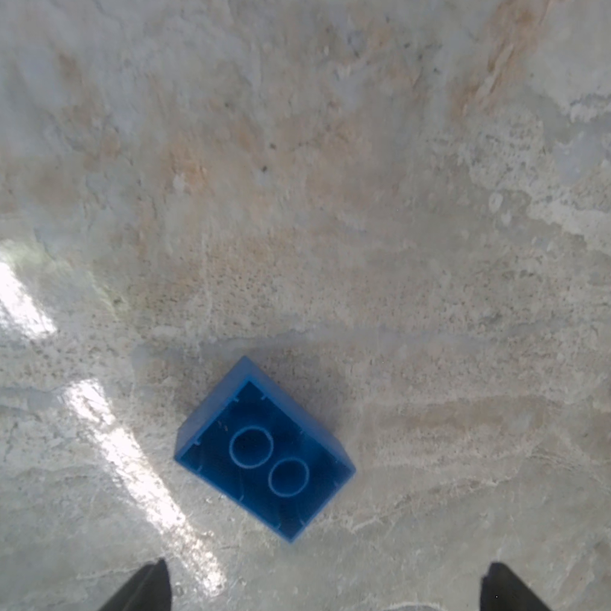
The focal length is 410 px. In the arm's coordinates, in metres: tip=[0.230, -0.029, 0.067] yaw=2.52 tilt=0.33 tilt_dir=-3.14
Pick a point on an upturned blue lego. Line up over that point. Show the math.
Upturned blue lego: at (263, 448)
Where the gripper would land: (288, 488)
Gap right in the image ≈ -0.007 m
Gap up in the image ≈ 0.013 m
Image right, in the arm's axes = (cos(yaw), sin(yaw)) = (cos(2.52), sin(2.52)) = (-0.813, 0.582)
Image up, in the arm's axes = (-sin(yaw), cos(yaw)) = (-0.582, -0.813)
Move = gap right · image right + gap up · image up = -0.007 · (-0.813, 0.582) + 0.013 · (-0.582, -0.813) = (-0.002, -0.015) m
New position = tip + move = (0.230, -0.029) + (-0.002, -0.015) = (0.228, -0.044) m
Distance to move = √((-0.002)² + (-0.015)²) = 0.015 m
Already lined up (within 0.02 m)? 0.015 < 0.02, so yes
